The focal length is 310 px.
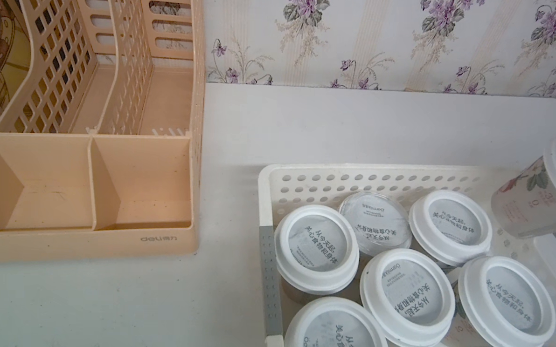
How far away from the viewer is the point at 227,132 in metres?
0.440

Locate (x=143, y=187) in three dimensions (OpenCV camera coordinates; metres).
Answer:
(-0.135, 0.014, 0.322)

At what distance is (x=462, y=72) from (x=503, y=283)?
467mm

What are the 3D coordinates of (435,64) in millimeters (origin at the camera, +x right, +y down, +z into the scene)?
(291, -185, 581)

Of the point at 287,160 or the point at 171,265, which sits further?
the point at 287,160

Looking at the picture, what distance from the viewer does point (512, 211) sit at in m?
0.275

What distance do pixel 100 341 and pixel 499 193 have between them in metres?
0.377

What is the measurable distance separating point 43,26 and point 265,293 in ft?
1.179

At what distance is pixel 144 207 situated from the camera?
1.098 ft

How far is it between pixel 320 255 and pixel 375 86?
42.9cm

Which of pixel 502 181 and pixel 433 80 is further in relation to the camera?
pixel 433 80

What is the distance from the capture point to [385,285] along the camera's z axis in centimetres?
23.7

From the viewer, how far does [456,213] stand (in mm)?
295

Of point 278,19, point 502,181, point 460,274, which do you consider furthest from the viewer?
point 278,19

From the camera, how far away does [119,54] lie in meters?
0.348

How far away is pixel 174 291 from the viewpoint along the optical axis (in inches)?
11.40

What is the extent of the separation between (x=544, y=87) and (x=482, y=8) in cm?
26.5

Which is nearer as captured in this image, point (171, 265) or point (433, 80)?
point (171, 265)

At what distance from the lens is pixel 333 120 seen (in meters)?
0.486

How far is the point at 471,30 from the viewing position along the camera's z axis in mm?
548

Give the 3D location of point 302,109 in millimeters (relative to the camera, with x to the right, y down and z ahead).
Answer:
(39, -91, 495)

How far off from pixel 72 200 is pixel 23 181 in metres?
0.046

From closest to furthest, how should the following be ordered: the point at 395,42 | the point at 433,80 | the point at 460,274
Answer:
the point at 460,274
the point at 395,42
the point at 433,80
